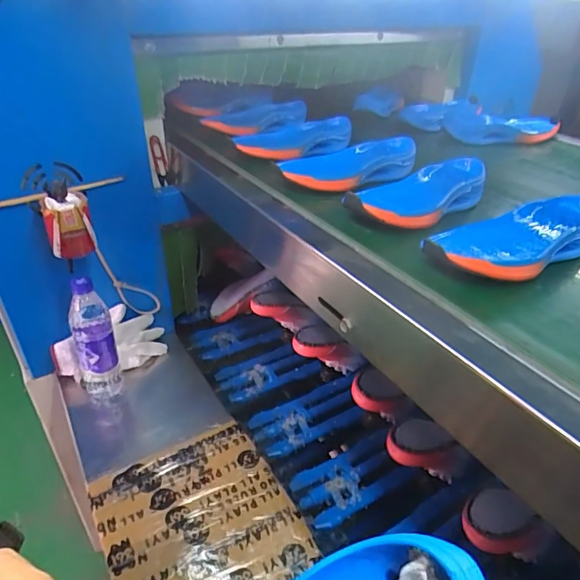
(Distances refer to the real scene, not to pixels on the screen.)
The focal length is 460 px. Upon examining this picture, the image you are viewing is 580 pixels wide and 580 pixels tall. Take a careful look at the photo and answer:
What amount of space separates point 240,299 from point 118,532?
523 mm

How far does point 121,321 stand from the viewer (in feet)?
2.821

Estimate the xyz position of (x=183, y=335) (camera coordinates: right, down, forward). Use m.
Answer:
(-0.244, 0.103, 1.040)

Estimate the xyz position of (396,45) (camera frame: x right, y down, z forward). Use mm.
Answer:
(220, -507, 946)

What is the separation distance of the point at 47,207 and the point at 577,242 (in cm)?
68.6

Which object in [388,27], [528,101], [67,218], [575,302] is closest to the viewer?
[575,302]

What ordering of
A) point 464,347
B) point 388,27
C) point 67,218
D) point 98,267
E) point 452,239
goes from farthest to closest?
point 388,27 > point 98,267 > point 67,218 > point 452,239 > point 464,347

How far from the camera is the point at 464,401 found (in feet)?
2.358

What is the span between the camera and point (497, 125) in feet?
2.757

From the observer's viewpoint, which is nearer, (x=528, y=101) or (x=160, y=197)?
(x=160, y=197)

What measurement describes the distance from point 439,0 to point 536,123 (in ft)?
1.038

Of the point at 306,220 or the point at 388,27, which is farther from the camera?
the point at 388,27

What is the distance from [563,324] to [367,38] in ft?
2.391

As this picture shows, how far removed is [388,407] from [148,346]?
1.532ft

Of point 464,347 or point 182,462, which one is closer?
point 464,347

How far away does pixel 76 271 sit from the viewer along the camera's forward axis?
0.762 metres

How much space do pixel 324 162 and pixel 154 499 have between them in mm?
542

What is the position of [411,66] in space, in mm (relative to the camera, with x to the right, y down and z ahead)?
(272, -502, 1022)

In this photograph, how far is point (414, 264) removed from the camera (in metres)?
0.484

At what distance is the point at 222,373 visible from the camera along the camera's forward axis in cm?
89.7

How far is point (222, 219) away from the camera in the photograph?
68.5 centimetres

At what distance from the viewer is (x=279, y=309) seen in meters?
0.912

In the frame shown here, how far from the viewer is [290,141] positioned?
2.499 ft
